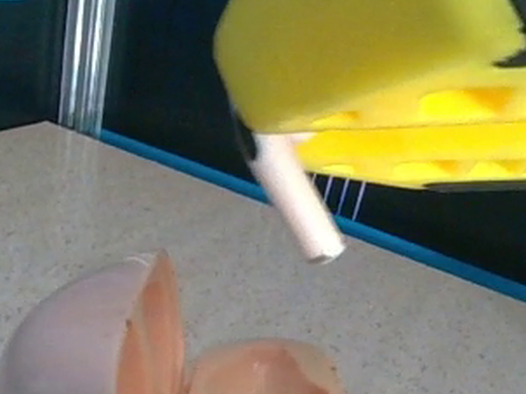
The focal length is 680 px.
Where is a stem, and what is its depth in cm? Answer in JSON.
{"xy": [297, 200], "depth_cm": 9.0}
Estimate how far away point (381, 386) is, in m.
0.450
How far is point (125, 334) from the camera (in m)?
0.066
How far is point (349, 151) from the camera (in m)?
0.106
